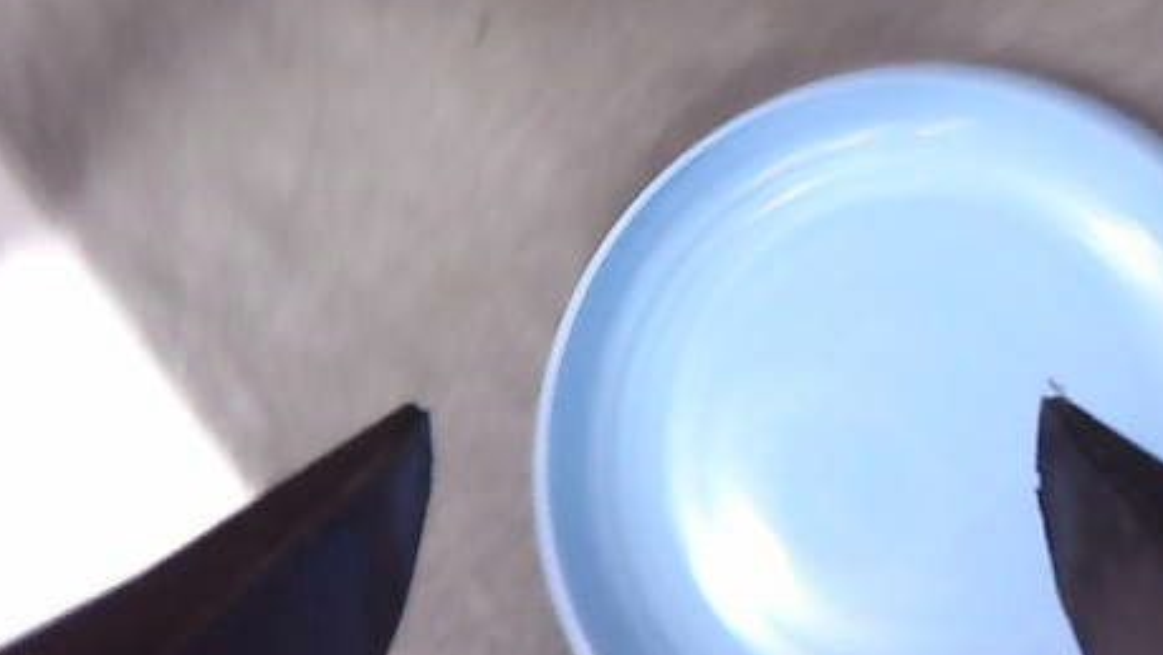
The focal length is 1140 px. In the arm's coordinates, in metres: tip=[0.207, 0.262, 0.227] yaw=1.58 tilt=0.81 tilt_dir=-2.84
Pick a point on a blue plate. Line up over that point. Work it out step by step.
Blue plate: at (817, 335)
Going straight down, the gripper lands at: (944, 562)
Error right in the picture ≈ -0.031 m
Error up in the picture ≈ 0.060 m
Picture right, in the arm's axes = (cos(yaw), sin(yaw)) = (cos(1.58), sin(1.58)) = (-0.009, 1.000)
Picture up, in the arm's axes = (-sin(yaw), cos(yaw)) = (-1.000, -0.009)
Move = error right × picture right + error up × picture up = -0.031 × (-0.009, 1.000) + 0.060 × (-1.000, -0.009) = (-0.060, -0.032) m
New position = tip + move = (0.207, 0.262) + (-0.060, -0.032) = (0.147, 0.230) m
Distance to move = √((-0.060)² + (-0.032)²) = 0.068 m
Already lined up (within 0.02 m)? 0.068 ≥ 0.02, so no
